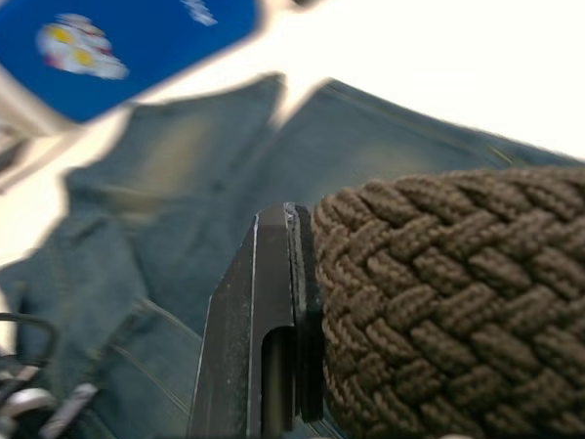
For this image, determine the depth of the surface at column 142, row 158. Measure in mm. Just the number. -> 491
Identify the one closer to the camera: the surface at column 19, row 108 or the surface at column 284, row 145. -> surface at column 284, row 145
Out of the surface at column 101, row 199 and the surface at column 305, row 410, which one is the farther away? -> surface at column 101, row 199
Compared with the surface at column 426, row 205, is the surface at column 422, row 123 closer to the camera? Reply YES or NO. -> NO
